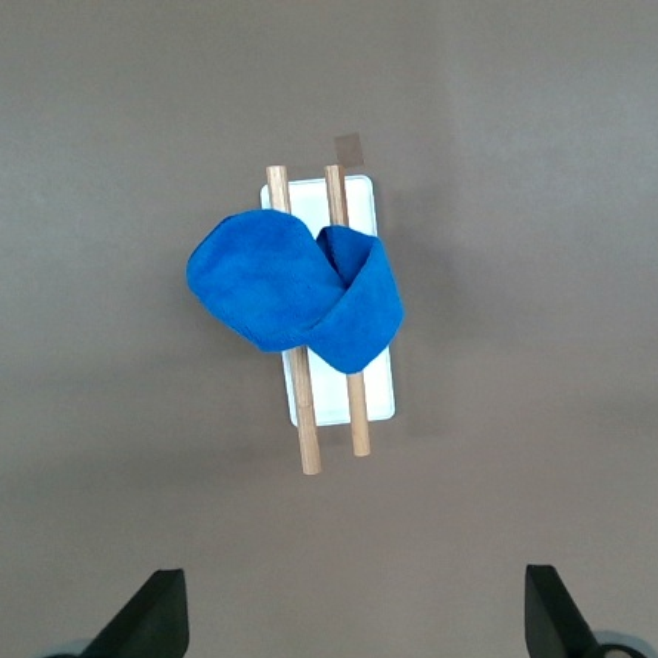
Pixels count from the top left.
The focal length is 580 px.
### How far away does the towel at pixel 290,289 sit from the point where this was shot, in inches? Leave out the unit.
15.4

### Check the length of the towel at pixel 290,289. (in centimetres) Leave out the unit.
16.0

